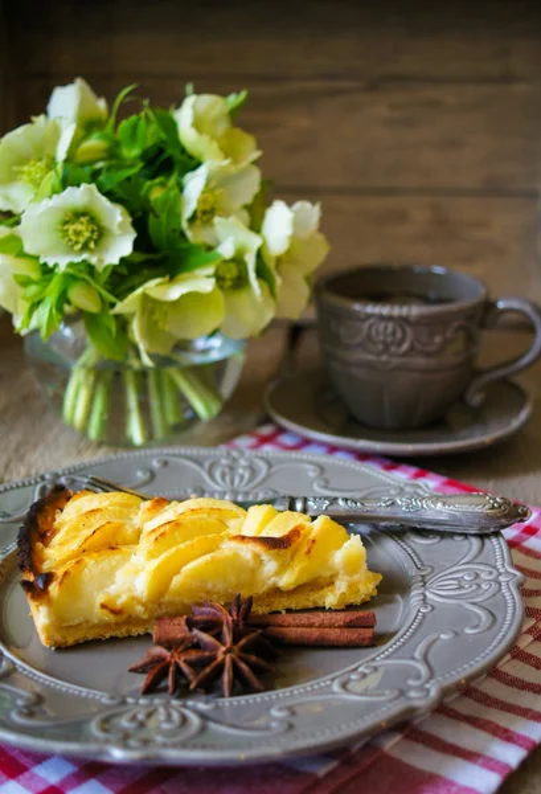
Q: distance from camera to the silver fork, in mm? Roughly is fine.
A: Approx. 609 mm
Q: distance from camera to the gray ceramic plate at <434, 440>, in mm? Roughly is fine.
A: Approx. 747 mm
Q: distance from camera to the slice of apple pie, in mm? Roughly is fine.
A: Approx. 556 mm
Q: distance from camera to the cinnamon stick at <289, 629>, in mm? Roughly is fine.
A: Approx. 544 mm
Q: distance from camera to the star anise at <230, 661>, in mm? Roughly is fine.
A: Approx. 518 mm
Q: Jaw opening for the star anise at <230, 661>, in mm? Roughly is fine.
A: Approx. 26 mm
